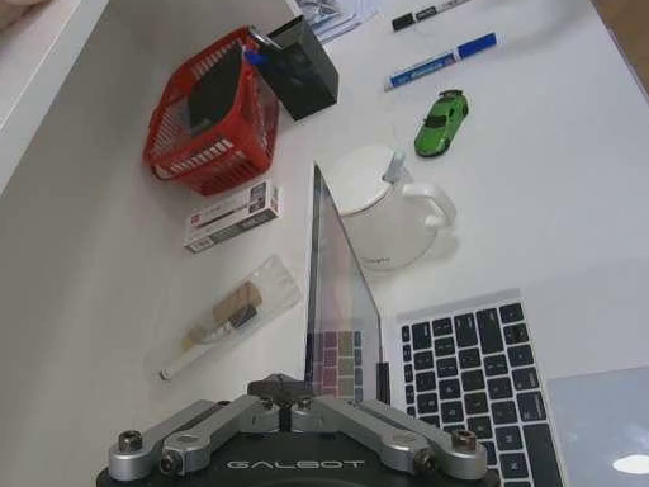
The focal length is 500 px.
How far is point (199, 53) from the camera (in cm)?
82.0
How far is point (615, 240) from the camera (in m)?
0.389
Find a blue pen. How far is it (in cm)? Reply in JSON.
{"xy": [439, 61], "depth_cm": 62.3}
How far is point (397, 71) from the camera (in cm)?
67.5
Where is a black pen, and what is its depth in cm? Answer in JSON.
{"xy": [444, 1], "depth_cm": 69.9}
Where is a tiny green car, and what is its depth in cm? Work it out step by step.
Pixel: (439, 122)
Edges: (423, 157), (459, 92)
Span in the image = √((459 - 423)² + (157 - 92)²) = 74 px
Physical span ≈ 8.4 cm
Depth = focal length · physical span / span in the image = 500 · 8.4 / 74 = 56.8 cm
